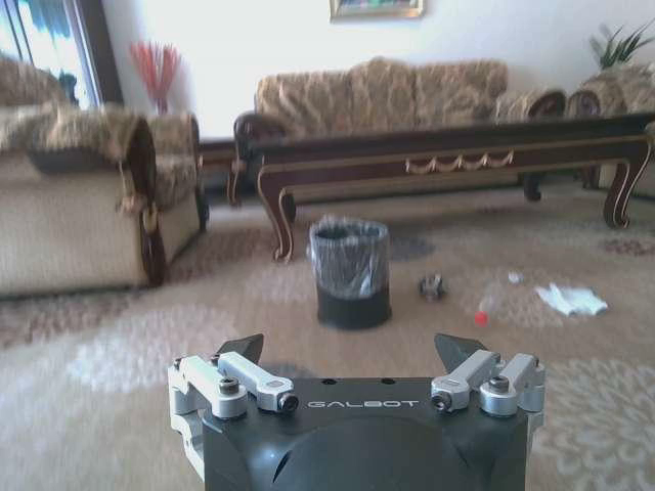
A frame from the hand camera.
the bin near 351,273 camera range:
1.1 m.
camera depth of the ball near 432,287:
1.3 m.
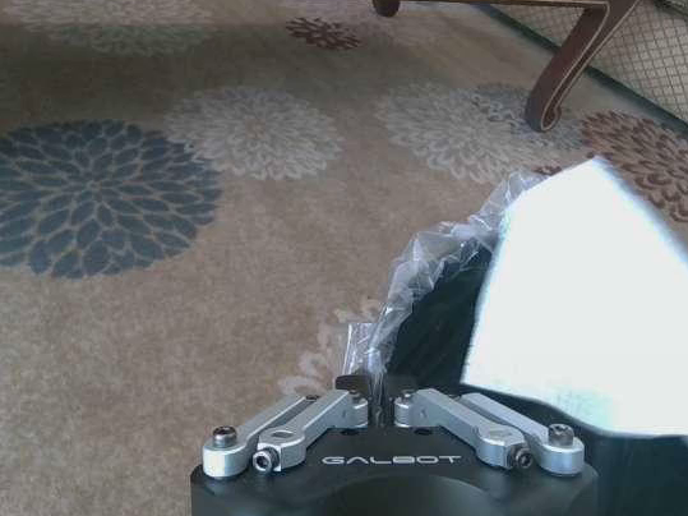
the spot at pixel 276,12 camera range:
1.4 m.
camera depth of the spot at pixel 104,354:
0.6 m.
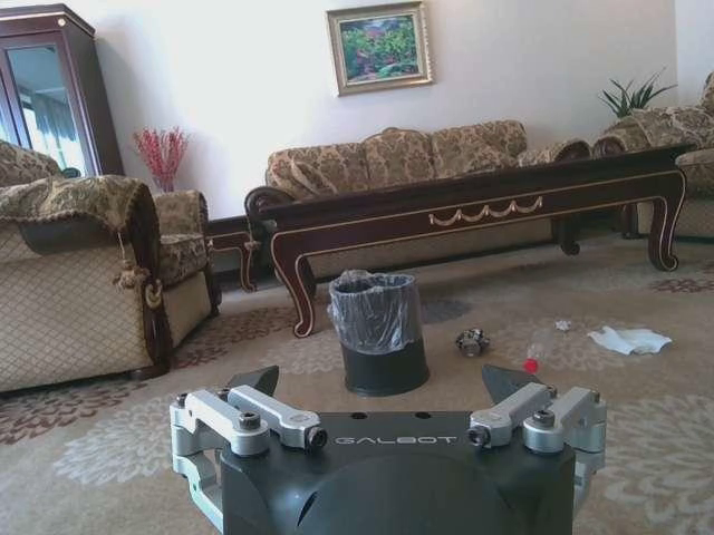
the bin near 377,332 camera range:
1.0 m.
camera depth of the paper near 628,339:
1.1 m.
